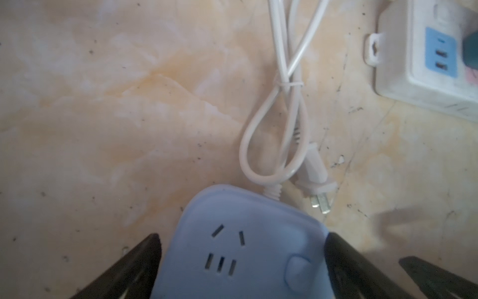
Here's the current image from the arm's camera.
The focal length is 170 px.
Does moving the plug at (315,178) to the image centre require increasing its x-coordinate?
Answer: No
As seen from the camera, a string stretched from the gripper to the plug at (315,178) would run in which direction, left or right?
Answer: Right
